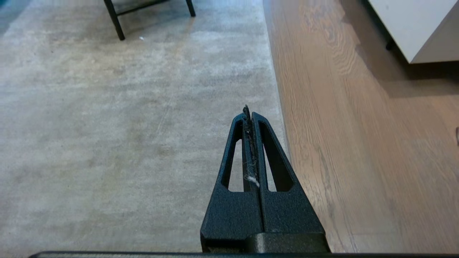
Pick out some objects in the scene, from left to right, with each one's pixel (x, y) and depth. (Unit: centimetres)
- grey rug: [107, 143]; 86.2 cm
- white cabinet: [424, 31]; 76.7 cm

